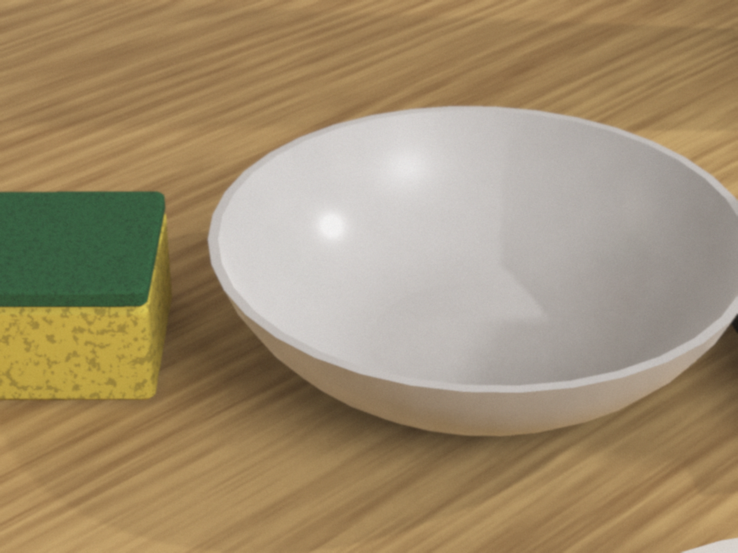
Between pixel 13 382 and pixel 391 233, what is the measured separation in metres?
0.135

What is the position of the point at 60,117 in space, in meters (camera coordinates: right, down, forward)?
(-0.120, -0.062, 0.655)

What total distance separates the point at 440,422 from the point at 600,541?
0.173 ft

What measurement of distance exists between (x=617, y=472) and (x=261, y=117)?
243 mm

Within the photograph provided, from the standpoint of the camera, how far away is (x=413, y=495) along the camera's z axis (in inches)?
18.30

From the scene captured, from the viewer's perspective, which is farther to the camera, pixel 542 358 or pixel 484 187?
pixel 484 187

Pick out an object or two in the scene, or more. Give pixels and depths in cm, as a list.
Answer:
- bowl [480, 266]: 55.5 cm

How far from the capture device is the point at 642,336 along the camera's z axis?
0.514 meters

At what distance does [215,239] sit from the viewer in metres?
0.494

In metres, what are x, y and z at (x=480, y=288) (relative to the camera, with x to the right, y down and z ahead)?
(0.036, 0.004, 0.545)

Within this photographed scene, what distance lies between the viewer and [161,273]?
0.515 m

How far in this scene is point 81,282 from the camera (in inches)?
18.99

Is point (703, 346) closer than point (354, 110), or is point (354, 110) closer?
point (703, 346)

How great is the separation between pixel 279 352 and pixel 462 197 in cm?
12.7

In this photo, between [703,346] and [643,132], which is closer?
[703,346]

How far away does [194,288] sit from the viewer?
21.76 inches

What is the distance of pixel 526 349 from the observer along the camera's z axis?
1.694 feet

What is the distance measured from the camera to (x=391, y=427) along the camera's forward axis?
490 mm
